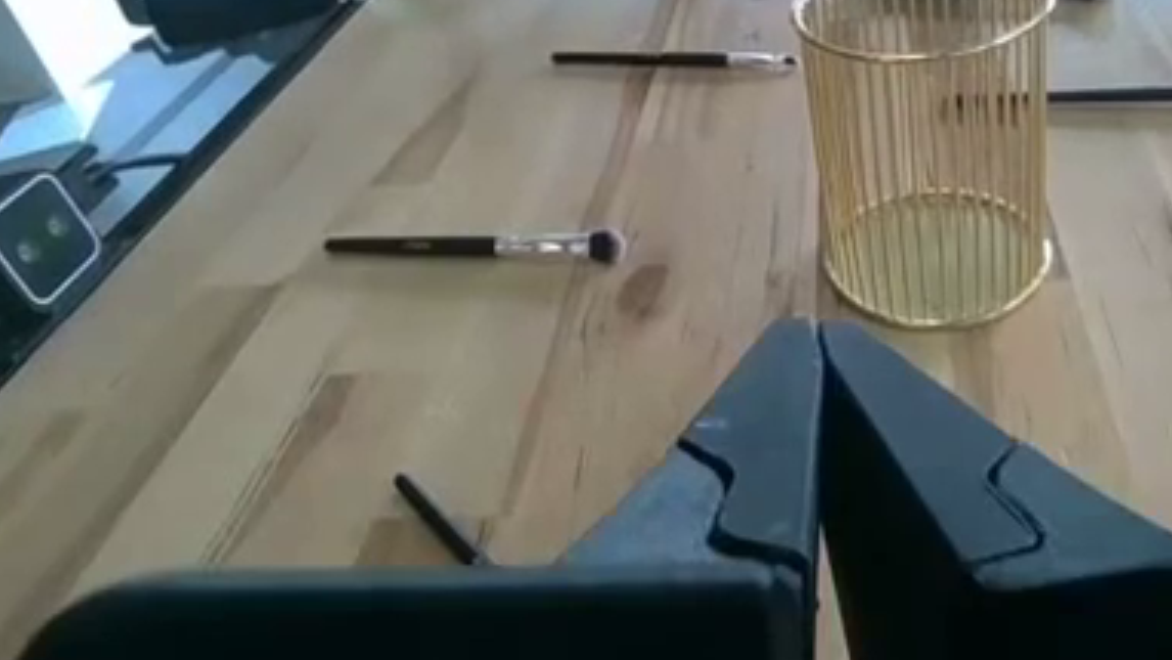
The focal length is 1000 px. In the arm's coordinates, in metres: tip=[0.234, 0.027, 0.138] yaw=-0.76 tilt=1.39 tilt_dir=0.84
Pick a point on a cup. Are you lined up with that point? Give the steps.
Cup: at (934, 185)
Where the gripper would land, going straight down: below the image
Offset right in the image ≈ 0.036 m
Offset up in the image ≈ 0.184 m
Image right, in the arm's axes = (cos(yaw), sin(yaw)) = (cos(-0.76), sin(-0.76)) = (0.725, -0.689)
Image up, in the arm's axes = (-sin(yaw), cos(yaw)) = (0.689, 0.725)
Move = offset right × image right + offset up × image up = 0.036 × (0.725, -0.689) + 0.184 × (0.689, 0.725) = (0.153, 0.109) m
New position = tip + move = (0.234, 0.027) + (0.153, 0.109) = (0.387, 0.136) m
Distance to move = √(0.153² + 0.109²) = 0.188 m
Lined up (within 0.02 m)? 0.188 ≥ 0.02, so no
